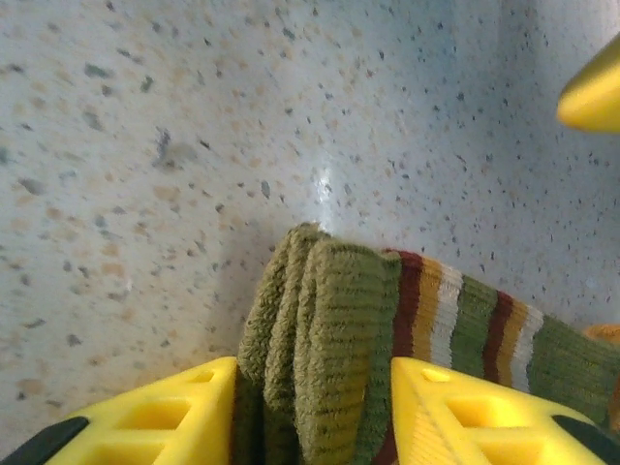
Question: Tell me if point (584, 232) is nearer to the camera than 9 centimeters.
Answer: No.

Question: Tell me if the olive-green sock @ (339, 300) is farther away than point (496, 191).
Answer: No.

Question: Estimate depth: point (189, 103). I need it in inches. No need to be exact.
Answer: I'd estimate 4 inches.

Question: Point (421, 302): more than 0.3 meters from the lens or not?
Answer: No.

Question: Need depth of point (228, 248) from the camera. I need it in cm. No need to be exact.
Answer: Depth: 10 centimeters.

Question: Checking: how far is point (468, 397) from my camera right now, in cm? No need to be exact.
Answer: The camera is 7 centimeters from point (468, 397).

